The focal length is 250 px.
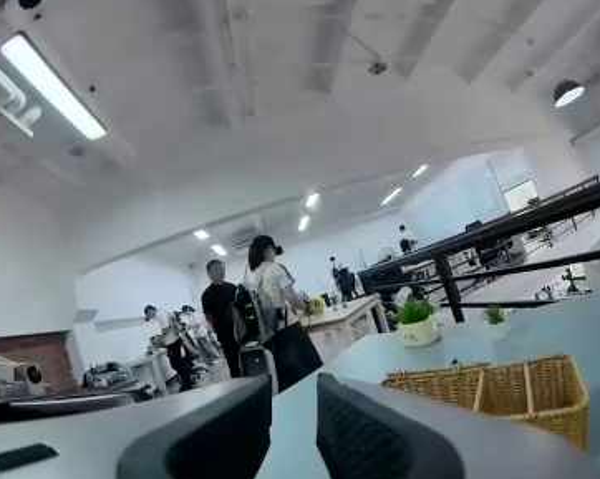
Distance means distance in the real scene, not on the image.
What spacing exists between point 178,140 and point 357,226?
3.85m

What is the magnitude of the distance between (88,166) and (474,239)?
3.86 m

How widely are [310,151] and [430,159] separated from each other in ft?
5.53

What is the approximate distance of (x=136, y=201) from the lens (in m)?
2.69

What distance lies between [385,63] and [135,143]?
288.6 cm

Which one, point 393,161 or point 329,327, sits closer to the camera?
point 329,327

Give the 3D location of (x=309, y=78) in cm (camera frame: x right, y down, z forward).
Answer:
(11.8, -206.0, 292.7)

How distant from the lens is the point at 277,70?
8.575 feet

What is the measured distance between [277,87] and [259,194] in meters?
1.39

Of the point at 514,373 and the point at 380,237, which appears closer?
the point at 514,373

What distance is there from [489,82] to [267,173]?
174.39 inches

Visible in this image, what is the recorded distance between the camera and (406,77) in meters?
3.31

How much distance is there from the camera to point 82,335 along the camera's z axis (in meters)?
2.32

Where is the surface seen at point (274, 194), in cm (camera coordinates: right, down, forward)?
(-29.5, -51.6, 285.5)

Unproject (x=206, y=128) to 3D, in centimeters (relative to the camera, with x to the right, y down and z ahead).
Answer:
(-118.7, -142.8, 296.8)

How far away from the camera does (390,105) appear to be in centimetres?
331.2

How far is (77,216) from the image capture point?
2.59m

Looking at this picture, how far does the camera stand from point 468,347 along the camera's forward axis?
54.1 centimetres

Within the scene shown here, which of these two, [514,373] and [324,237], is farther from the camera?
[324,237]

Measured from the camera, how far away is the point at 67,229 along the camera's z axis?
2.54m

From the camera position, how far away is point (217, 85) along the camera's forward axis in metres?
2.33

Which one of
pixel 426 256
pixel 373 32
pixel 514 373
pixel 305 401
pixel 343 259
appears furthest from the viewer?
pixel 343 259

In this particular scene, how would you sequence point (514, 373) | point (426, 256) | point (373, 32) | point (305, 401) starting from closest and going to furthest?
point (514, 373), point (305, 401), point (426, 256), point (373, 32)
